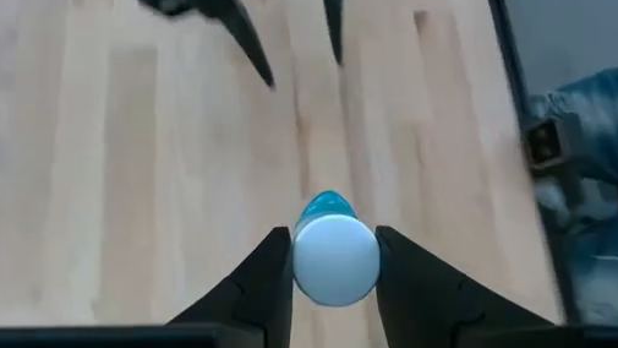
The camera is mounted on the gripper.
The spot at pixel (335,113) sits 40.3 cm from the camera.
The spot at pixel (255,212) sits 36.9 cm from the camera.
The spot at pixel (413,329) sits 7.6 cm from the camera.
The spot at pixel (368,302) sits 36.0 cm from the camera.
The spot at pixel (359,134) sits 40.0 cm from the camera.
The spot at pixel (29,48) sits 38.8 cm from the camera.
